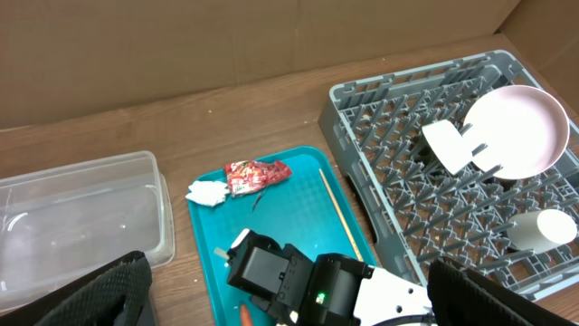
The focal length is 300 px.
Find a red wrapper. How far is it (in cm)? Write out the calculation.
Position in the image: (251, 175)
Opposite edges: (227, 181), (290, 168)
Size in pixels = sqrt((290 - 227)**2 + (181 - 168)**2) = 64 px
Real size ~ 13.1 cm
Depth = focal length * real size / size in pixels = 300 * 13.1 / 64 = 61.4 cm
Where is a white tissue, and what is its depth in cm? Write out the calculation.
Position in the image: (210, 191)
Opposite edges: (187, 193), (227, 193)
Size in pixels = 227 - 187 = 40 px
Real size ~ 7.5 cm
Depth = focal length * real size / size in pixels = 300 * 7.5 / 40 = 56.2 cm
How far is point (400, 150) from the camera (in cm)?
65.8
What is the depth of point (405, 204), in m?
0.608
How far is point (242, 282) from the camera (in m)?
0.318
